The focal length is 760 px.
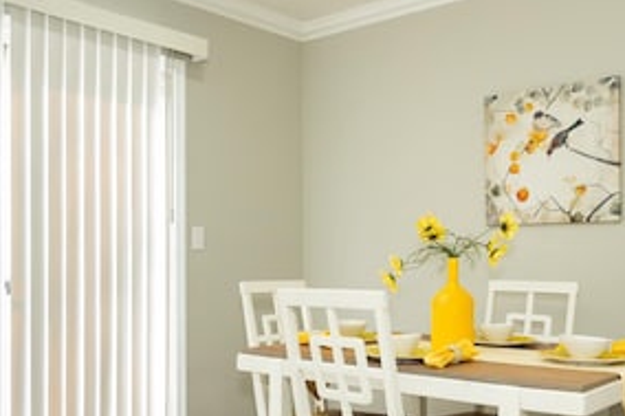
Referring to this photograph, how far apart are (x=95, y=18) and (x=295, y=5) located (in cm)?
131

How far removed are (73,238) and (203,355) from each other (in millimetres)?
999

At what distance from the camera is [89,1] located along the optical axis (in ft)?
11.4

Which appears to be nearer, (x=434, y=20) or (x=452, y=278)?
(x=452, y=278)

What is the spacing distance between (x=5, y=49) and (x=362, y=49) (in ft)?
6.60

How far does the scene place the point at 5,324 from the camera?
9.78 feet

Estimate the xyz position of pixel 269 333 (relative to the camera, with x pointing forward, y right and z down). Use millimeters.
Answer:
(3448, -199, 581)

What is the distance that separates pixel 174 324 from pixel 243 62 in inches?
59.5

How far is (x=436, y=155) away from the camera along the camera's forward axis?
3982 millimetres

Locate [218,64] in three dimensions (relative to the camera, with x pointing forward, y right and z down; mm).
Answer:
(4094, -503, -757)

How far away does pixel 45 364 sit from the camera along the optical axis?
311cm

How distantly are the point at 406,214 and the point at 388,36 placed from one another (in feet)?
3.26

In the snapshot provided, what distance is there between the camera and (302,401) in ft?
7.99

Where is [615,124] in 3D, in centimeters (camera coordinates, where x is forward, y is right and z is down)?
(334, 131, -36)

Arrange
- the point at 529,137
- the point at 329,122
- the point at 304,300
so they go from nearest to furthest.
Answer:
the point at 304,300, the point at 529,137, the point at 329,122

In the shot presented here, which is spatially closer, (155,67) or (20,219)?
(20,219)

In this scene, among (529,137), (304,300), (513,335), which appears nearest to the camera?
(304,300)

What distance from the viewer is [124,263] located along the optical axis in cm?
348

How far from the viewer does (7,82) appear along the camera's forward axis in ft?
9.99

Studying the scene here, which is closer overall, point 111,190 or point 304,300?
point 304,300

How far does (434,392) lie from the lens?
223 centimetres

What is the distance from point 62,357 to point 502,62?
2467 millimetres

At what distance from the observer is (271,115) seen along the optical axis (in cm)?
439
